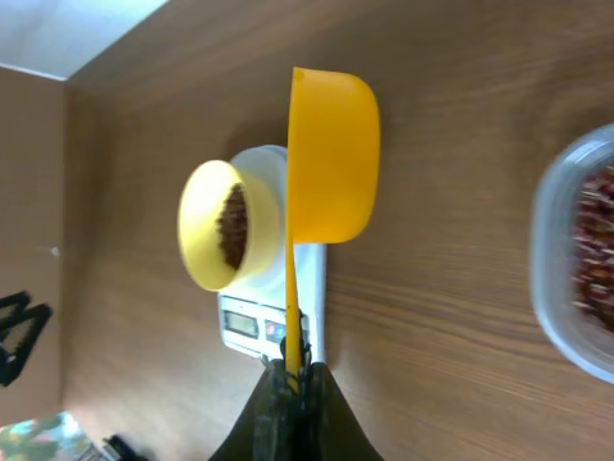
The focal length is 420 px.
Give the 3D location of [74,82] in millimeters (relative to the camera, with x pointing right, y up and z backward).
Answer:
(-535, 340, -947)

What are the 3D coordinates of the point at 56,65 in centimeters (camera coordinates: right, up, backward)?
(-55.0, 36.1, -90.2)

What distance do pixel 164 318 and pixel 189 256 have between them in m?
0.253

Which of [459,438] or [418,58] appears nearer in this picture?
[459,438]

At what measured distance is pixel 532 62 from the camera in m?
0.269

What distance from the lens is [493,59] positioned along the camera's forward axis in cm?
28.7

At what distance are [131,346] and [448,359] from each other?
0.587 meters

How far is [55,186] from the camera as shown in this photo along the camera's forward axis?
0.997 m

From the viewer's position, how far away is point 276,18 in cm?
44.8

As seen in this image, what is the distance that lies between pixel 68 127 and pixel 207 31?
2.039 ft

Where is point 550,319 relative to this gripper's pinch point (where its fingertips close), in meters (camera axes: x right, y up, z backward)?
(0.117, -0.008, -0.102)

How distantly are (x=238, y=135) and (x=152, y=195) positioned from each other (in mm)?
238

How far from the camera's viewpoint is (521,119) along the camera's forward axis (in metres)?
0.274

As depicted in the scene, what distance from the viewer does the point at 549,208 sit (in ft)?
0.649

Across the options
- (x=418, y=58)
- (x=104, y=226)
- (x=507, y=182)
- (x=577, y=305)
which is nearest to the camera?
(x=577, y=305)

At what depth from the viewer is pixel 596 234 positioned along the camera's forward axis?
20.5 cm

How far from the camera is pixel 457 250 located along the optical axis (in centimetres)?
30.5

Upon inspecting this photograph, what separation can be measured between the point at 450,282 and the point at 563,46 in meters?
0.169

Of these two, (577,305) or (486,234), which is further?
(486,234)

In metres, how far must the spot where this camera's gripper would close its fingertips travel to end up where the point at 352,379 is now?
0.297

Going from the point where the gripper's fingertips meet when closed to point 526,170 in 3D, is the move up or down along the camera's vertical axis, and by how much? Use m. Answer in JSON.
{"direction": "up", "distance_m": 0.074}

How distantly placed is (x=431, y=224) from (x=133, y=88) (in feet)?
2.000

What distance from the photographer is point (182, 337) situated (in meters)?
0.589

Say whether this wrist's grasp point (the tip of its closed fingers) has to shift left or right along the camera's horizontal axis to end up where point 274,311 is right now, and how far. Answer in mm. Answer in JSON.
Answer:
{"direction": "left", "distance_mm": 32}

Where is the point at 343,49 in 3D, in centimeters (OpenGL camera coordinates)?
(3.4, 16.7, -38.2)

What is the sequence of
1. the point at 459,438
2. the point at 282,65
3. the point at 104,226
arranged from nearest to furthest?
the point at 459,438
the point at 282,65
the point at 104,226

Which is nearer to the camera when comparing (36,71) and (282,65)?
(282,65)
